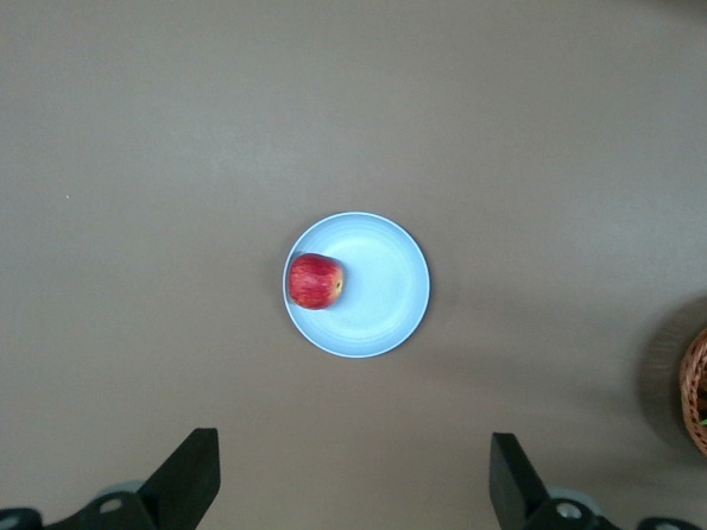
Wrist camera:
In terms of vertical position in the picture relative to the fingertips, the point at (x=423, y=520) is further down.
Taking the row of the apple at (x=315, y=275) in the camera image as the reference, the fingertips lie below it.
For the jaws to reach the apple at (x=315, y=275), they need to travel 7.6 cm left, 3.9 cm up and 41.5 cm forward.
